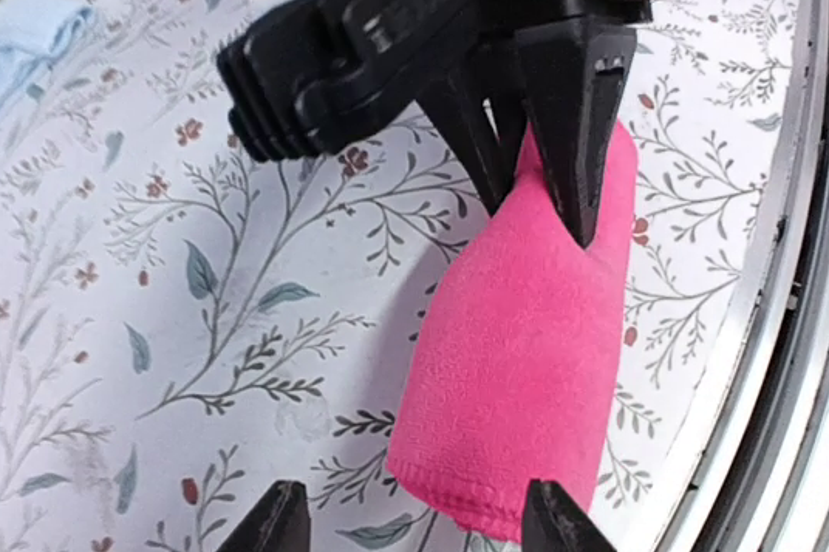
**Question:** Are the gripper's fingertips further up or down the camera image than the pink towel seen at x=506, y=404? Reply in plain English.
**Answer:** In the camera image, the gripper's fingertips appear further down.

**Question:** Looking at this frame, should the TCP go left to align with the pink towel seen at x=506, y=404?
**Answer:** No.

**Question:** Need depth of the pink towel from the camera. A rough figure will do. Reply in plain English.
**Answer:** The depth of the pink towel is 133 millimetres.

